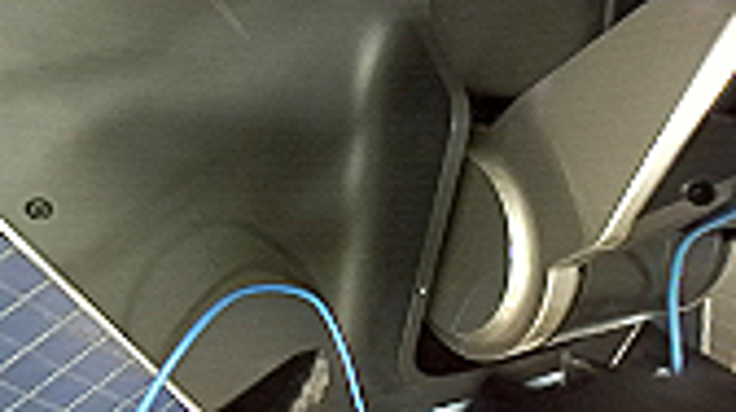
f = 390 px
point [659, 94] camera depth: 13.3 cm
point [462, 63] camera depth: 26.8 cm
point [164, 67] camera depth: 16.4 cm
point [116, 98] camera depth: 15.9 cm
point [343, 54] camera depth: 19.5 cm
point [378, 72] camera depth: 20.0 cm
